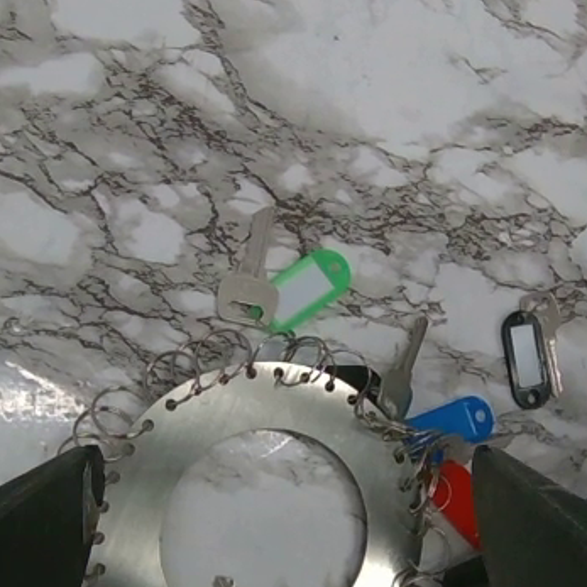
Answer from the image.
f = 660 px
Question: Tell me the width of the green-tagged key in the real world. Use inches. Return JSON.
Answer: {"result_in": 0.9}

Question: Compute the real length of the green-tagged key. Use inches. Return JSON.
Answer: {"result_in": 1.5}

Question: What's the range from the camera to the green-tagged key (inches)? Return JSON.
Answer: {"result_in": 11.3}

